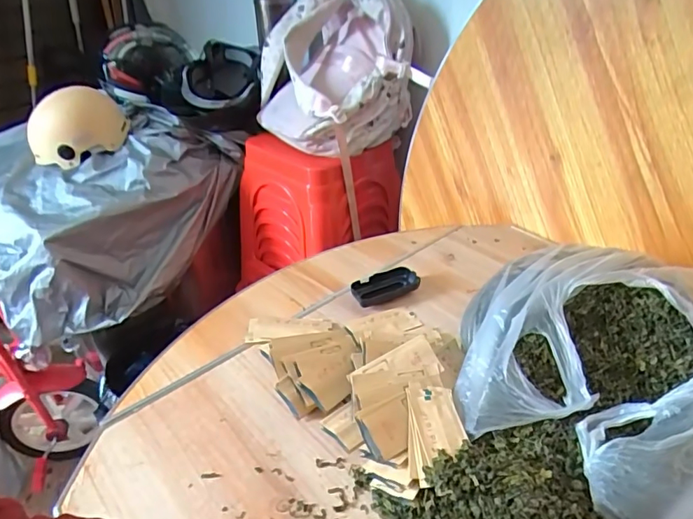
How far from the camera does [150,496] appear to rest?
20.40 inches

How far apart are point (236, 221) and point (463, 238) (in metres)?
0.657

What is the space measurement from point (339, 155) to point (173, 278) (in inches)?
20.62

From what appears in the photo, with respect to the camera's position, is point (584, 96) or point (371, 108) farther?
point (371, 108)

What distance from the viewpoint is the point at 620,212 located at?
82.8 cm

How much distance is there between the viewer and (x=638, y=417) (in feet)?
1.668

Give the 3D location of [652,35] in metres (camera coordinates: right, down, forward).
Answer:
(0.452, -0.331, 0.722)

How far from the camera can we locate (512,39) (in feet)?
2.785

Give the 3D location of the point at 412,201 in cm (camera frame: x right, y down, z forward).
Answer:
(15.5, -13.5, 114.7)

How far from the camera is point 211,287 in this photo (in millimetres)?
1533

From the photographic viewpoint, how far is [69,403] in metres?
1.350

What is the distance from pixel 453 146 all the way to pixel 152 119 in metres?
0.768

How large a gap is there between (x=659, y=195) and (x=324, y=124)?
66.6 cm

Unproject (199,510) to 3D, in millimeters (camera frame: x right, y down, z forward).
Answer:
(-151, 258, 504)

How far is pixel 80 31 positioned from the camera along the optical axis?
6.708 ft

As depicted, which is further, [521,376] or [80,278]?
[80,278]

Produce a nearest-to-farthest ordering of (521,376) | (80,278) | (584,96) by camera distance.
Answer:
(521,376) < (584,96) < (80,278)

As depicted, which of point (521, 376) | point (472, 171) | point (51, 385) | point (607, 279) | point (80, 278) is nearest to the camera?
point (521, 376)

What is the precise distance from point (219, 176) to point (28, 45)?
1205mm

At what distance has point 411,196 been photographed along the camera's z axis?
1.157m

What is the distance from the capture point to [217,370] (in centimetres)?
65.7

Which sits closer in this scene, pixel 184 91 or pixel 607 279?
pixel 607 279

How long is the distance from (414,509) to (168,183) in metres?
0.968
